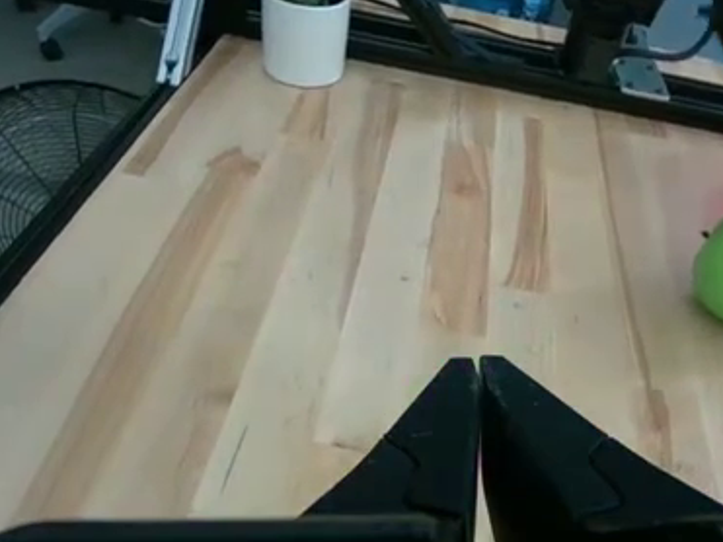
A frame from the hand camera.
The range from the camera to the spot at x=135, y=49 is 232.9 cm.
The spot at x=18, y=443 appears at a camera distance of 31.2 cm.
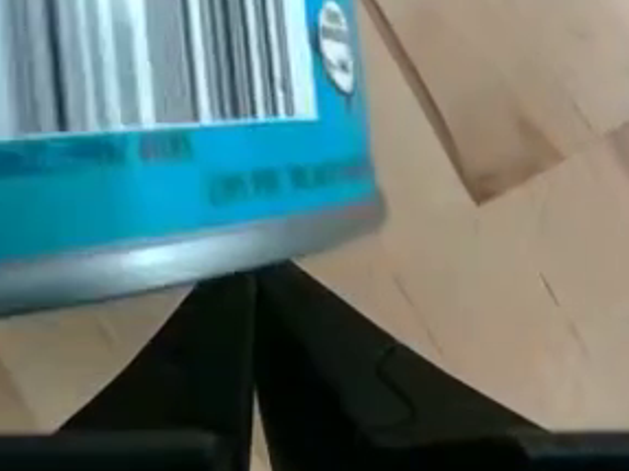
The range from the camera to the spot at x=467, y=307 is 13.5 cm.
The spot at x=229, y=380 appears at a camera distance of 6.9 cm.
